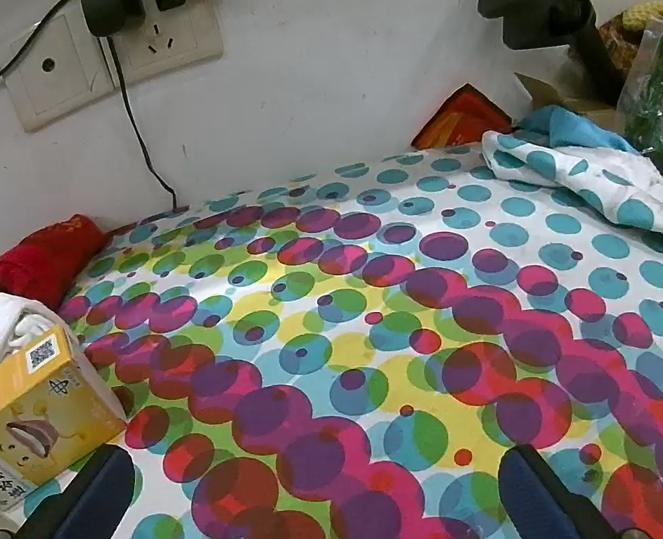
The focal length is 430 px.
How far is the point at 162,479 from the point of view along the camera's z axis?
15.0 centimetres

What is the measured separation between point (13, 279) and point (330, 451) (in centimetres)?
24.5

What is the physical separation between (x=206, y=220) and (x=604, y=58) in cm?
36.1

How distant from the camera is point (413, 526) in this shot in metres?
0.121

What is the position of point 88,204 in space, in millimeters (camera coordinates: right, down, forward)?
(-205, -61, 325)

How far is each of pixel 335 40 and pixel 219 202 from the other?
0.159 meters

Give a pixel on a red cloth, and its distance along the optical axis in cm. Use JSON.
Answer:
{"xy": [44, 261], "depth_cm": 25.7}

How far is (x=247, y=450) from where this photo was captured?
0.157 meters

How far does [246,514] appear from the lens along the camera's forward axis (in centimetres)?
13.5

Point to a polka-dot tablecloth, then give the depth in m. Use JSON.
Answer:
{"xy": [389, 339], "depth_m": 0.193}

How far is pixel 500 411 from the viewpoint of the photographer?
151mm

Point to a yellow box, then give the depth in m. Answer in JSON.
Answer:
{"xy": [30, 430], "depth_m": 0.140}

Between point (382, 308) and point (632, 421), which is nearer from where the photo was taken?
point (632, 421)

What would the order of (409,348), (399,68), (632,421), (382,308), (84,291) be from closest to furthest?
(632,421)
(409,348)
(382,308)
(84,291)
(399,68)

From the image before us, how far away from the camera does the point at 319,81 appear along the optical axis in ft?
1.036

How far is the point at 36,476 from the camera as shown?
0.482 ft

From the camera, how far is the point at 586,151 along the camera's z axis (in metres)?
0.264

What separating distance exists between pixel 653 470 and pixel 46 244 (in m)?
0.372

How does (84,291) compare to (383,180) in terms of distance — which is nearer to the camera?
(84,291)

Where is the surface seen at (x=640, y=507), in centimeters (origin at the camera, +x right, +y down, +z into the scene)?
(10.9, 7.7, 10.4)
